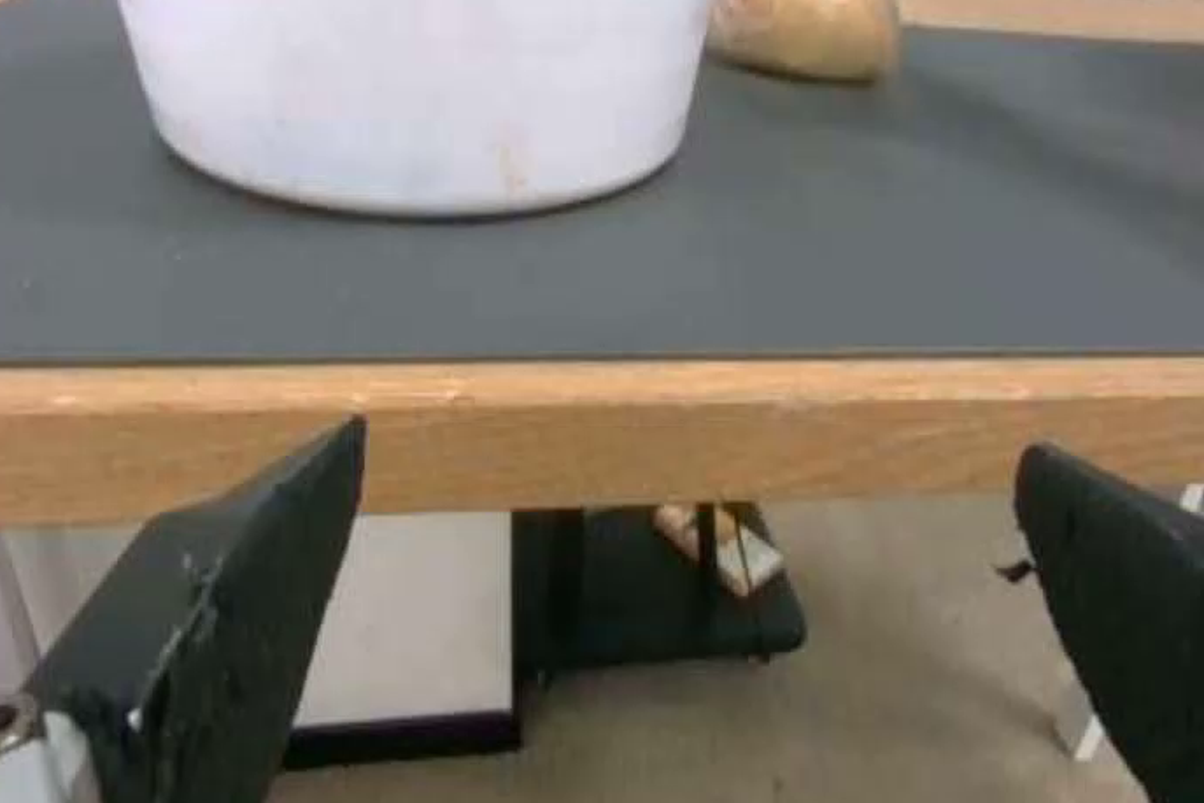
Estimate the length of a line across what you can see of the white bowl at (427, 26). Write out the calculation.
Actual size ≈ 18.4 cm
Endpoints: (127, 26), (705, 26)
Apparent size = 705 - 127 = 578 px
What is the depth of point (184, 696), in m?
0.08
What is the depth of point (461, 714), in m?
1.13
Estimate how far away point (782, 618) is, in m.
1.29
